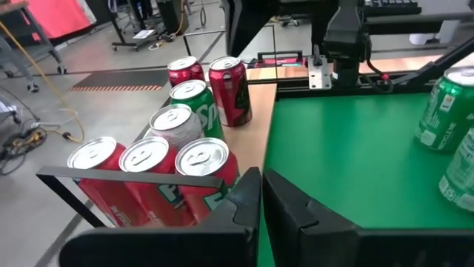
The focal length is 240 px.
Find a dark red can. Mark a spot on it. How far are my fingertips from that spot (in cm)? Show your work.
Where the fingertips would meet: pixel (261, 177), depth ~ 11.0 cm
Dark red can: pixel (185, 67), depth ~ 42.1 cm
Forward = object depth - fingertip depth = 42.1 - 11.0 = 31.1 cm
Right of the fingertips ~ -10.4 cm
Down from the fingertips ~ -13.8 cm
Total distance = sqrt(forward**2 + right**2 + down**2) = sqrt(31.1**2 + (-10.4)**2 + (-13.8)**2) = 35.6 cm
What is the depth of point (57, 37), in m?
4.246
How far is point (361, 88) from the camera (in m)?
0.543
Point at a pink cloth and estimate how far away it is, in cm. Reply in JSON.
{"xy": [58, 14], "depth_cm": 422.5}
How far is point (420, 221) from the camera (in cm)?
31.4
